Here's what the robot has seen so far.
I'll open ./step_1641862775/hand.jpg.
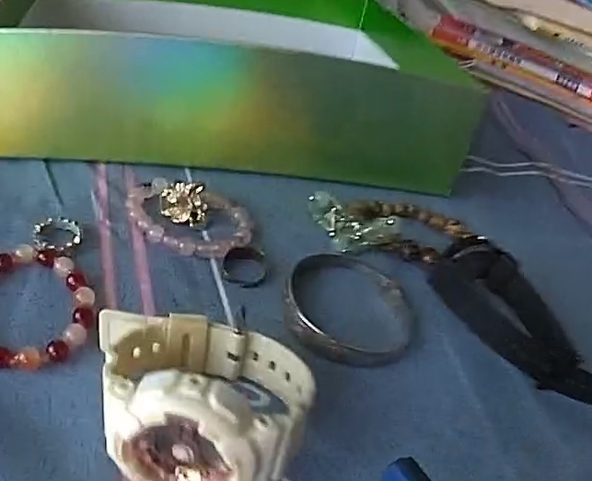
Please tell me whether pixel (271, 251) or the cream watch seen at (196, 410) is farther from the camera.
pixel (271, 251)
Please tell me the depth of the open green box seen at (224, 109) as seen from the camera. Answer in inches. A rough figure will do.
11
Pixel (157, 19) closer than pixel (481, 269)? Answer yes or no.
no
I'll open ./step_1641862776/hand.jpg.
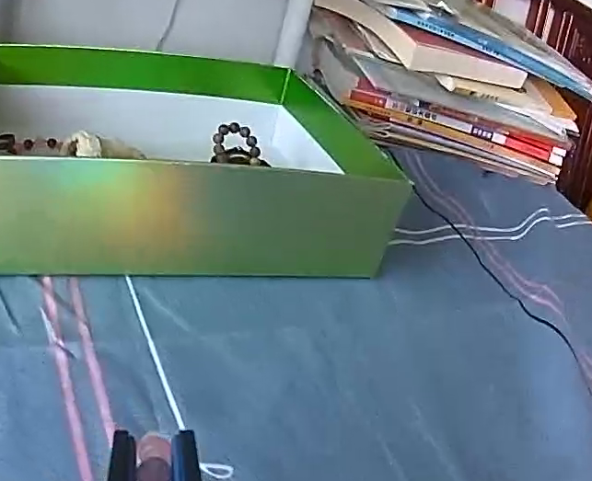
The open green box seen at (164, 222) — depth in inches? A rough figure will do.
11
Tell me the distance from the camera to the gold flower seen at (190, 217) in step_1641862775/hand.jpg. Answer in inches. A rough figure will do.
10
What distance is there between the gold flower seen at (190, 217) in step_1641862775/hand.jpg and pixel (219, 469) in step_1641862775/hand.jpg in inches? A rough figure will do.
5
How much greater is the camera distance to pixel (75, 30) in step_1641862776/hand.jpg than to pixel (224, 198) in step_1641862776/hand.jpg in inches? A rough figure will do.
12
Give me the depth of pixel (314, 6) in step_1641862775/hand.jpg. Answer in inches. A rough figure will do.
18
